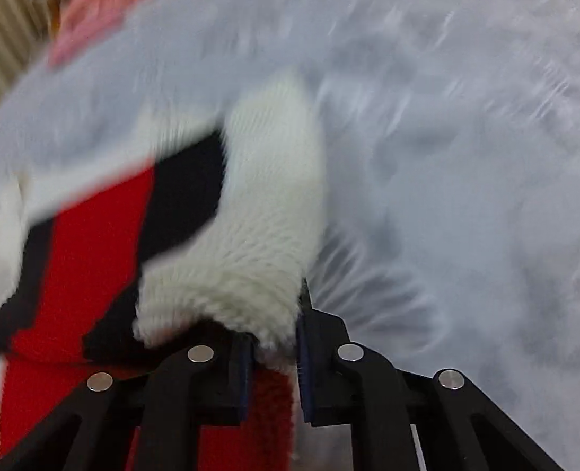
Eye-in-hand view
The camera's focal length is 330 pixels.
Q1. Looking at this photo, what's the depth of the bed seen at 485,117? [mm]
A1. The depth is 179 mm.

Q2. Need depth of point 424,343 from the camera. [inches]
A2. Looks like 4.8 in.

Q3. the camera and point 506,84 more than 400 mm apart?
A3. No.

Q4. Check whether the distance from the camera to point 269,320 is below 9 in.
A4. Yes.

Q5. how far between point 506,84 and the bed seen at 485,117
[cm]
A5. It's about 5.3 cm.

